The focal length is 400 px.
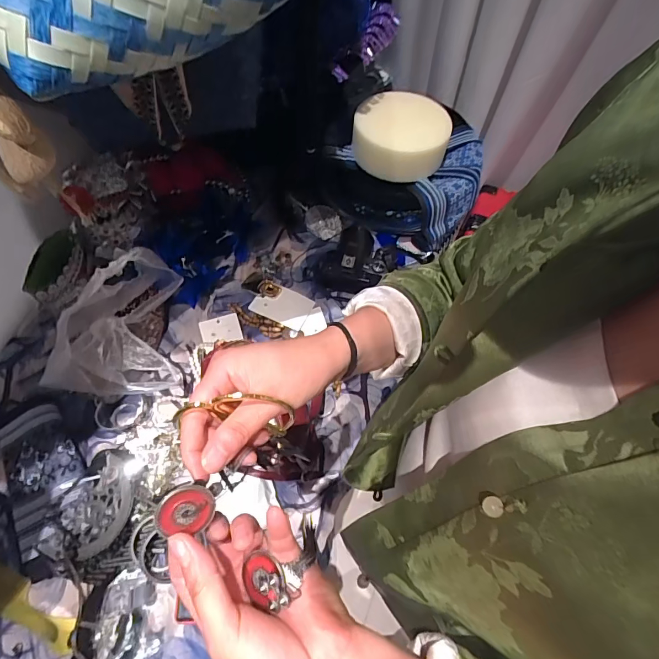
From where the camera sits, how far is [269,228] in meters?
0.752

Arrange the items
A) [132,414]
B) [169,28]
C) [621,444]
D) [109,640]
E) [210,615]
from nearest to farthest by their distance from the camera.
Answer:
1. [621,444]
2. [210,615]
3. [169,28]
4. [109,640]
5. [132,414]

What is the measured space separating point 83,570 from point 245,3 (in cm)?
63.9

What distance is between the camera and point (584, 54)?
29.21 inches

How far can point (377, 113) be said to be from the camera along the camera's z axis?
682 millimetres

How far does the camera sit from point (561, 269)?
8.34 inches

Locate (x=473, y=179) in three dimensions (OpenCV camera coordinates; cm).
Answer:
(24.4, -25.6, 68.1)

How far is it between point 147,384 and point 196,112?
14.56 inches

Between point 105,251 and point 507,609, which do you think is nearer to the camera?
point 507,609

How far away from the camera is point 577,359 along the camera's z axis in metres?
0.209

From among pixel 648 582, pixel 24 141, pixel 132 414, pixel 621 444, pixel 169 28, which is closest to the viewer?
pixel 648 582

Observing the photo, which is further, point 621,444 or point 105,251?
point 105,251

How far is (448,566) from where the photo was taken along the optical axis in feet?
0.766

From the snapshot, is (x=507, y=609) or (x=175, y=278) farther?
(x=175, y=278)

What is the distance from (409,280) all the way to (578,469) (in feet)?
0.777

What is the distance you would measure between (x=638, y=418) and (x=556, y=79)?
31.74 inches

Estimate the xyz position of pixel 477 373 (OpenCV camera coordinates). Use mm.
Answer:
(84, 25, 228)

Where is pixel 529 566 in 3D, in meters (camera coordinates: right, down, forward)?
(0.095, 0.113, 0.192)

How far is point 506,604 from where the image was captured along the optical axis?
0.201 m

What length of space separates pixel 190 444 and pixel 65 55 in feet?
0.769

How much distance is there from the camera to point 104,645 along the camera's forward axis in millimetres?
489

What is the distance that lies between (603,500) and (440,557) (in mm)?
103

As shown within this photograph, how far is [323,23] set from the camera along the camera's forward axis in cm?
54.6
